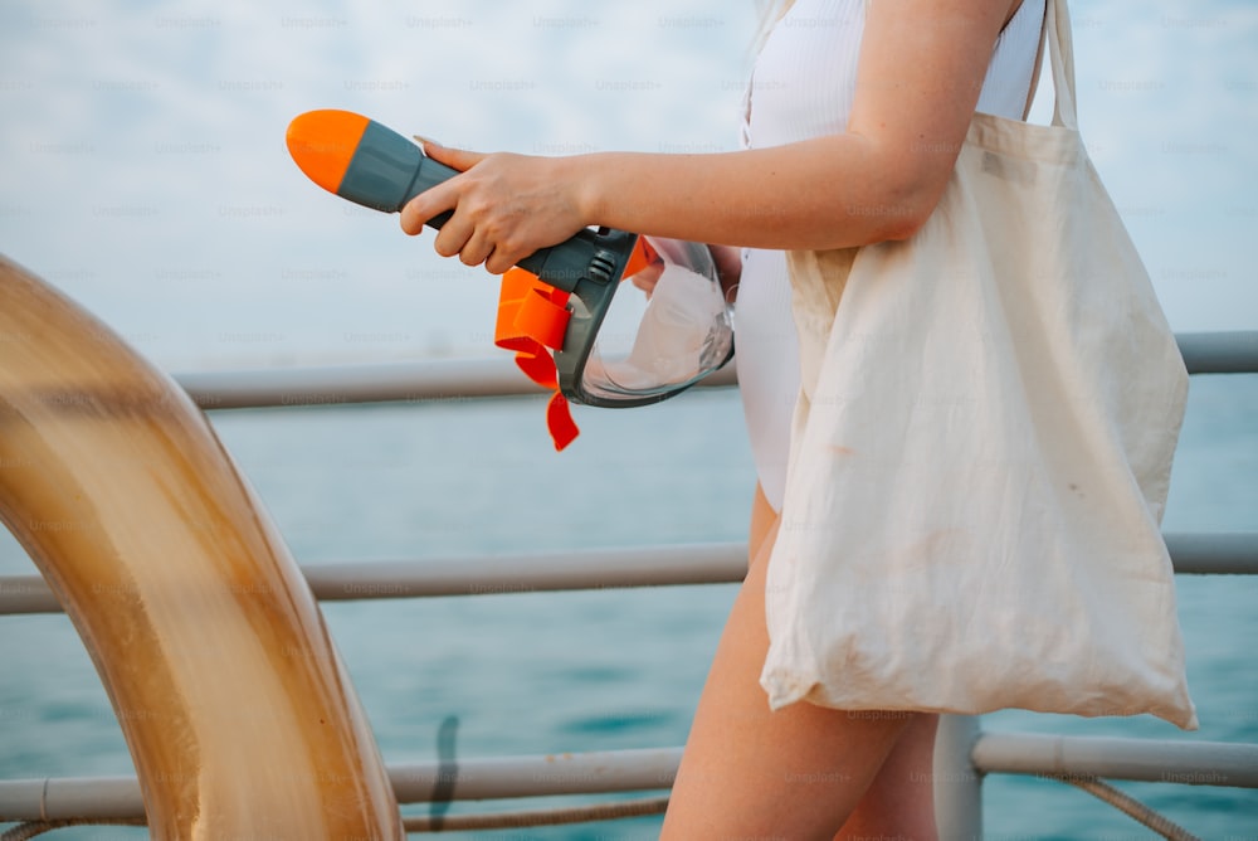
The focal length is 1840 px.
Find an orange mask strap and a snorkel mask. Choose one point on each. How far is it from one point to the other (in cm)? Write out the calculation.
Orange mask strap: at (546, 331), depth ≈ 118.6 cm
Snorkel mask: at (551, 283), depth ≈ 115.8 cm
Difference across the image ≈ 2.9 cm
Depth difference = 118.6 - 115.8 = 2.8 cm
Straight-line distance = √(difference across the image² + depth difference²) = √(2.9² + 2.8²) = 4.0 cm
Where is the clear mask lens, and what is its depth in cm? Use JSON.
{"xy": [662, 331], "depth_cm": 142.6}
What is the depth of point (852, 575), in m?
1.088
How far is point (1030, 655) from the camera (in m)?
1.097
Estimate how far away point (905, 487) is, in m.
1.100
